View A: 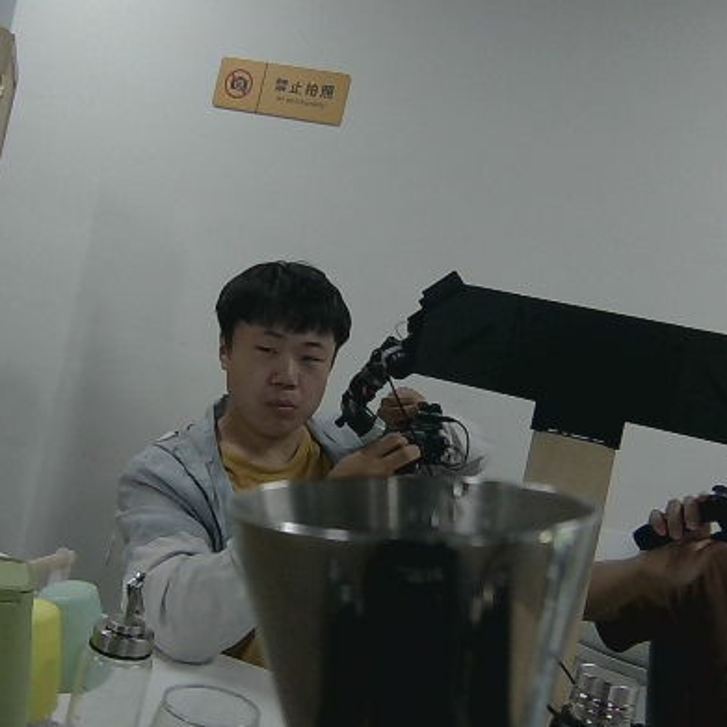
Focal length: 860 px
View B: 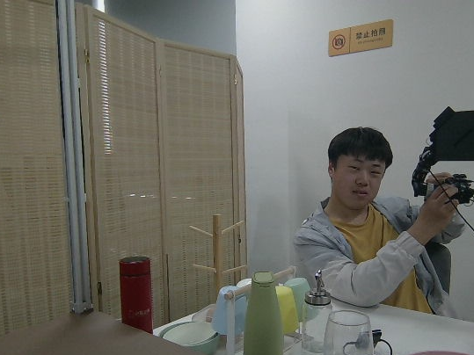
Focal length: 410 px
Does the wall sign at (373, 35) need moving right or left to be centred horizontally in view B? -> Left.
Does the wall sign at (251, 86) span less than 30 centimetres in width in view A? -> Yes.
